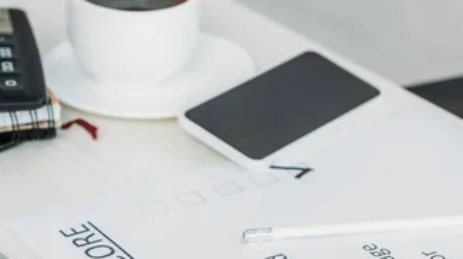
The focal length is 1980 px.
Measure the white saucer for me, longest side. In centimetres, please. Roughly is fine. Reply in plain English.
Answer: Tip to tip, the white saucer measures about 13 centimetres.
